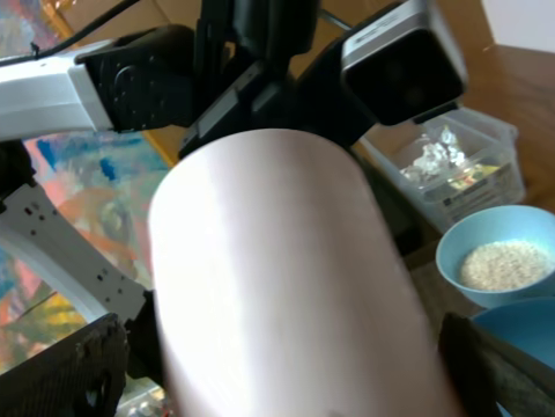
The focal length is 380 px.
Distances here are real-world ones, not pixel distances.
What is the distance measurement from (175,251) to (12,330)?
5.100 ft

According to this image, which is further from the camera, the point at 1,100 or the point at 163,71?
the point at 1,100

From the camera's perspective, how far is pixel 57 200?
104.8 centimetres

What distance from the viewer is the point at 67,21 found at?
0.915 metres

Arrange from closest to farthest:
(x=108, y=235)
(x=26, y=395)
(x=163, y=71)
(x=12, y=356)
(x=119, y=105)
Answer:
(x=26, y=395) < (x=163, y=71) < (x=119, y=105) < (x=108, y=235) < (x=12, y=356)

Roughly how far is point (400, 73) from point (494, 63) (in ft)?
2.586

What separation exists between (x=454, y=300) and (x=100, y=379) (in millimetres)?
409

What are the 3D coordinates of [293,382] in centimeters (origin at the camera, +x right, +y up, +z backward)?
(0.3, -3.2, -6.9)

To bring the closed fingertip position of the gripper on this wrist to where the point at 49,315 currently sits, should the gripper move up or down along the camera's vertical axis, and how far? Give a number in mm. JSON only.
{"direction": "down", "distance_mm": 333}

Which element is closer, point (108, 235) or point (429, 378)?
point (429, 378)

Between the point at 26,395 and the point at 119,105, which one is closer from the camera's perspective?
the point at 26,395

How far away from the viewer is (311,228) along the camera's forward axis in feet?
0.287

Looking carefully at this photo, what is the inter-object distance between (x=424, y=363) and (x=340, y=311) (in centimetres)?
2.2

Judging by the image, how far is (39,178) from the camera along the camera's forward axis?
3.361 ft

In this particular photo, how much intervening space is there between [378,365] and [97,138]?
1.075 metres

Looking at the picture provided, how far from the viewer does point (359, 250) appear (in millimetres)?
88

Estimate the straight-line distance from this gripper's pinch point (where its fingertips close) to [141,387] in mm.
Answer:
485

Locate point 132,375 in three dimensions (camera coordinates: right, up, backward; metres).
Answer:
(-0.187, -0.215, -0.480)

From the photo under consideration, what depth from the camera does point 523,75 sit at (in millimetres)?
687

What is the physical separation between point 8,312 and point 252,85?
1.473 metres

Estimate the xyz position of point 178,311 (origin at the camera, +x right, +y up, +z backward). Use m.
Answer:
(-0.022, -0.023, -0.083)

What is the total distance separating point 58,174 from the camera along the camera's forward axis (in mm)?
1024

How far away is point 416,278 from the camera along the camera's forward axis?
468 mm

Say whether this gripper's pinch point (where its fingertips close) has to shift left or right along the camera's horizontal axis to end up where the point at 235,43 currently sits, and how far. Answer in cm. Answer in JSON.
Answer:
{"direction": "left", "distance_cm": 2.7}

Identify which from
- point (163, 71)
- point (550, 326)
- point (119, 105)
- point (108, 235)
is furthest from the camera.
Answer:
point (108, 235)

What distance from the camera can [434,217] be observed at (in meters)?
0.474

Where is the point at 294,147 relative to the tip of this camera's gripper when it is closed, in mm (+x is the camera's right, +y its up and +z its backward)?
(5, 51, -7)
